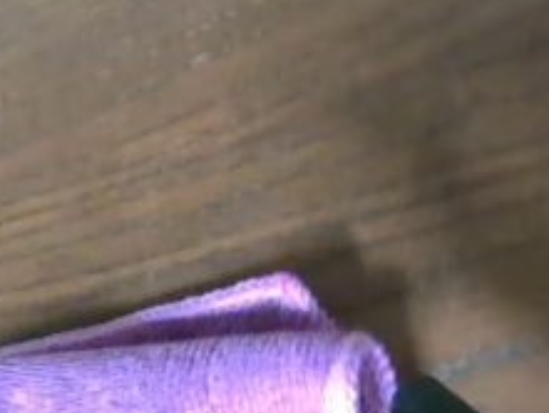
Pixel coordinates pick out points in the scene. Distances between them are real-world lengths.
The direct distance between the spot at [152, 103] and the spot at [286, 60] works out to 4 cm.
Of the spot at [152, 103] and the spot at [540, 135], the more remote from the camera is the spot at [152, 103].
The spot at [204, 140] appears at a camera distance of 19 cm.
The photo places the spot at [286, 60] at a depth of 19 cm.
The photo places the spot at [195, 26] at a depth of 20 cm.
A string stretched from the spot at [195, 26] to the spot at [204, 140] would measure 3 cm.
